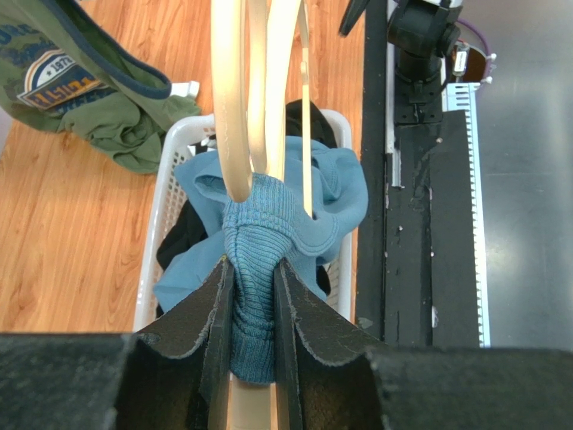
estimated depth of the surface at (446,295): 0.528 metres.
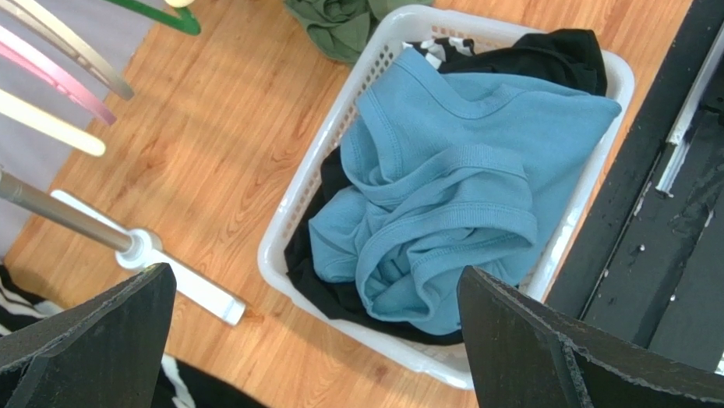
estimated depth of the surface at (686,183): 0.552 metres.
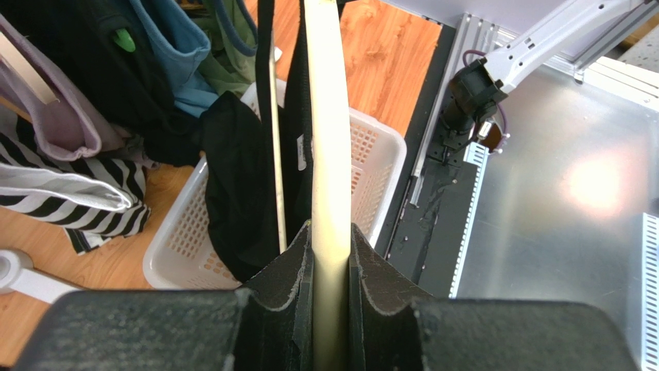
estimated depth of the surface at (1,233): 0.493 metres.
